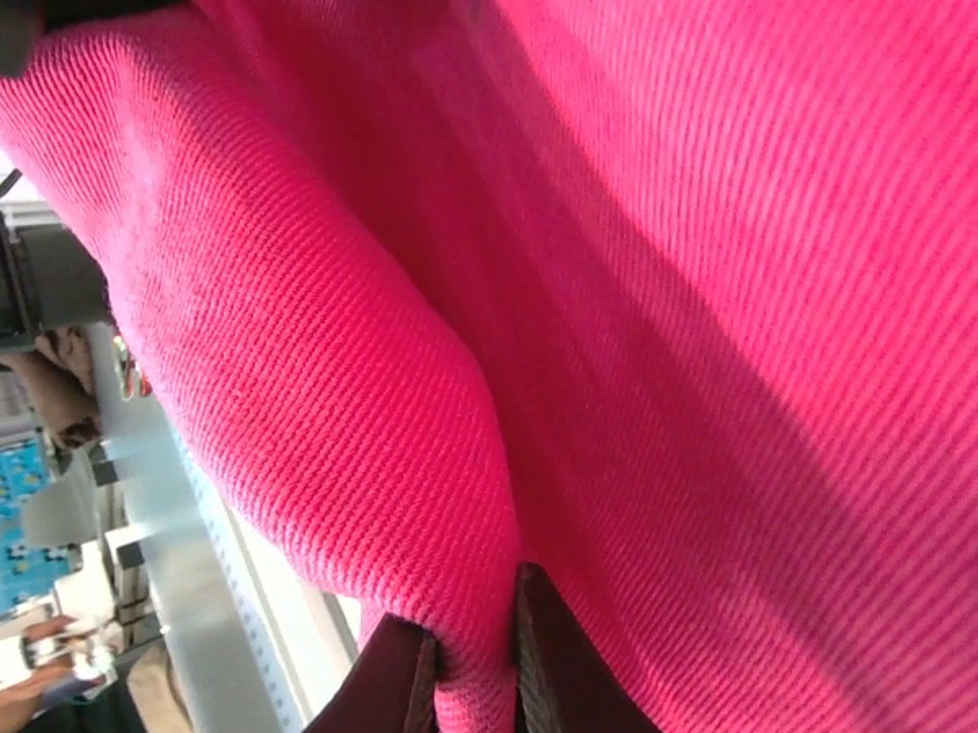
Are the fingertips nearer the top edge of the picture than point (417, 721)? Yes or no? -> Yes
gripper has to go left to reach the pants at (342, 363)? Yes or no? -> Yes
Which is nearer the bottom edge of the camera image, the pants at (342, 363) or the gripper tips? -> The gripper tips
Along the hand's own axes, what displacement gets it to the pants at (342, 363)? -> Left by 1.8 cm, up by 3.5 cm, forward by 0.8 cm
